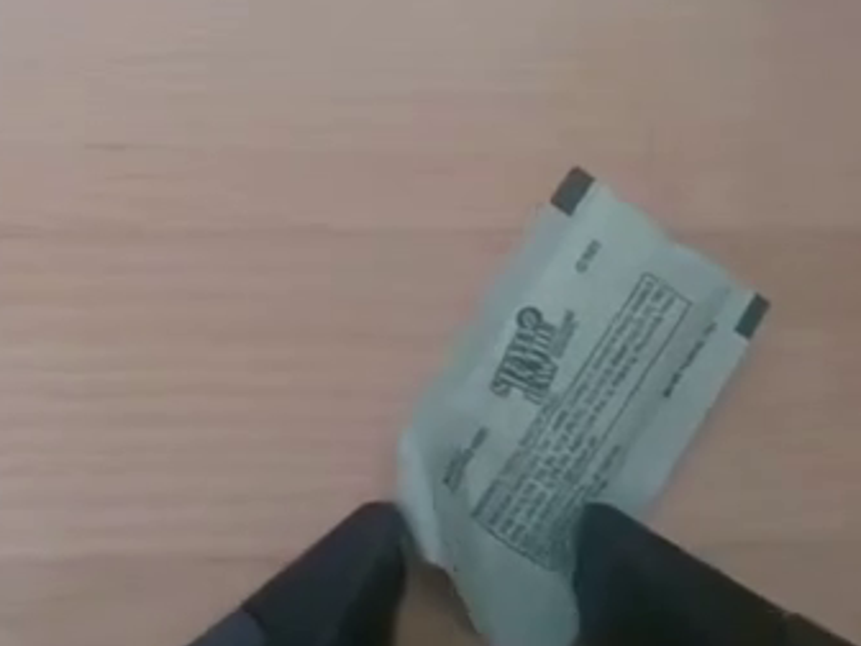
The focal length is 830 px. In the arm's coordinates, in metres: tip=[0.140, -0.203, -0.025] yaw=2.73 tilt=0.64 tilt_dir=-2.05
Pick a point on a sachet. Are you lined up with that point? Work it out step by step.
Sachet: at (580, 439)
Where the gripper would land if lowered straight down: (491, 558)
Offset right in the image ≈ 0.012 m
Offset up in the image ≈ 0.015 m
Image right, in the arm's axes = (cos(yaw), sin(yaw)) = (cos(2.73), sin(2.73)) = (-0.916, 0.400)
Image up, in the arm's axes = (-sin(yaw), cos(yaw)) = (-0.400, -0.916)
Move = offset right · image right + offset up · image up = 0.012 · (-0.916, 0.400) + 0.015 · (-0.400, -0.916) = (-0.017, -0.009) m
Target = tip + move = (0.140, -0.203) + (-0.017, -0.009) = (0.123, -0.212) m
Length of the move = √((-0.017)² + (-0.009)²) = 0.019 m
Lined up (within 0.02 m)? 0.019 < 0.02, so yes
